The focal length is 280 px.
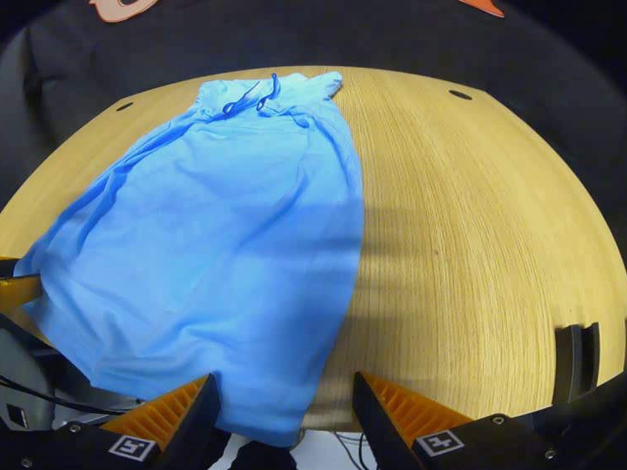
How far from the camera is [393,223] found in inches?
7.56

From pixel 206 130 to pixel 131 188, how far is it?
126mm

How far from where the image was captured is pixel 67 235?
0.192m

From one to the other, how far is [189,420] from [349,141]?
0.278 meters

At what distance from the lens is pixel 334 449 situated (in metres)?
0.602

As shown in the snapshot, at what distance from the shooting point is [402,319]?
0.145m

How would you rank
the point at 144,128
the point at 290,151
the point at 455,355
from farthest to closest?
the point at 144,128 → the point at 290,151 → the point at 455,355

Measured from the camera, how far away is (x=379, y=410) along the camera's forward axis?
0.091 m

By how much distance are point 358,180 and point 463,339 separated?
0.154 meters

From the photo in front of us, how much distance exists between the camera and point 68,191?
258 mm

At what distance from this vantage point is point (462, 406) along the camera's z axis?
10.6 centimetres

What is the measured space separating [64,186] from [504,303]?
54.0 centimetres

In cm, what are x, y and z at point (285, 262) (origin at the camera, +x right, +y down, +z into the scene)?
(-1.8, 1.9, 16.8)

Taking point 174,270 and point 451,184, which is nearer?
point 174,270

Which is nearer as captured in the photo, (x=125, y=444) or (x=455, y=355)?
(x=125, y=444)

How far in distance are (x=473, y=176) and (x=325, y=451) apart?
36.74 inches

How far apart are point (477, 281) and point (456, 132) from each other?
246mm

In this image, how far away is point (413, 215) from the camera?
7.76 inches

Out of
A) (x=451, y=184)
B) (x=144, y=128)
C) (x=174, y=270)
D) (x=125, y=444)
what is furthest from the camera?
(x=144, y=128)

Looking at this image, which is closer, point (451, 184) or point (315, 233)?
point (315, 233)

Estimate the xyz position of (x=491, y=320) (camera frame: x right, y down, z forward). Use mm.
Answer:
(120, 57, 140)

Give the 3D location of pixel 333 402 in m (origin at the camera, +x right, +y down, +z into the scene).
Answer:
(0.014, 0.098, 0.115)

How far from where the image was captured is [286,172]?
231 millimetres
